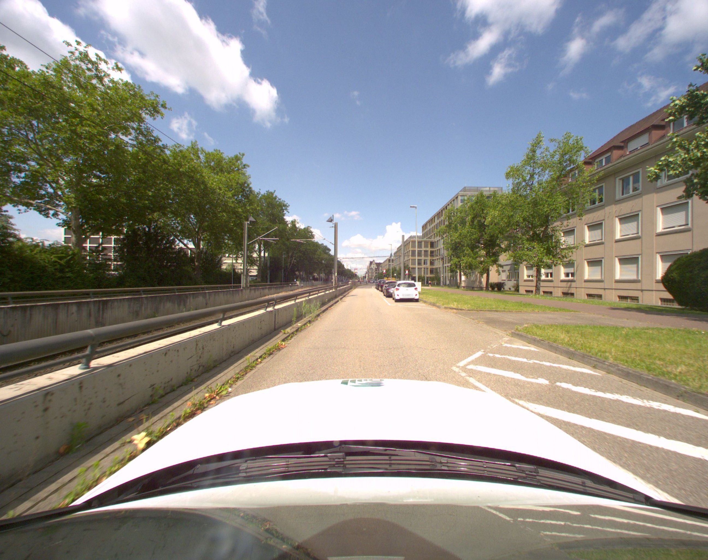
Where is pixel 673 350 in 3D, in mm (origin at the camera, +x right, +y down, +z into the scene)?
(6327, 1427, 5319)

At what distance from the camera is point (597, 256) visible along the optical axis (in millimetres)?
26017

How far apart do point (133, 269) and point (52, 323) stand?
19.5m

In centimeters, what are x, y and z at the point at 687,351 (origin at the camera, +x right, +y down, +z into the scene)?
(642, 142, 518)

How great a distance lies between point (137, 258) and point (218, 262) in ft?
39.1

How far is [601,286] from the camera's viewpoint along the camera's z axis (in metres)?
25.5

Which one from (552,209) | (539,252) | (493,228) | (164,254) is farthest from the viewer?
(493,228)

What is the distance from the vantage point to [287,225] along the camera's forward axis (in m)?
60.1

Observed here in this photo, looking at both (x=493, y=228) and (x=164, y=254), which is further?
(x=493, y=228)

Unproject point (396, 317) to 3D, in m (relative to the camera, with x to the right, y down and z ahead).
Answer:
(1.57, 1.60, 11.00)

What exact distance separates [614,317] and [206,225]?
37591mm

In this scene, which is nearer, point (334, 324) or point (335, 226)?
point (334, 324)

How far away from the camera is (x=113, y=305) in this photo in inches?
436

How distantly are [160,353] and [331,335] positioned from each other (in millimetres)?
4623

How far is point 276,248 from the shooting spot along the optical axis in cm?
6867

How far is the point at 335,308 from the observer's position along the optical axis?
14.8 metres

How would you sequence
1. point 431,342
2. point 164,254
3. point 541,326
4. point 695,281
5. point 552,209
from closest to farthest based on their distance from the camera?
point 431,342 → point 541,326 → point 695,281 → point 552,209 → point 164,254

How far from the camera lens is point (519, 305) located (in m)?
15.1

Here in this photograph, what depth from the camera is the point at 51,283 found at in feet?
57.9

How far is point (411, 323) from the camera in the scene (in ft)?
30.8

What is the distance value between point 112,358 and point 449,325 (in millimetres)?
8326

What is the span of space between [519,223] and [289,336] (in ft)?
90.7
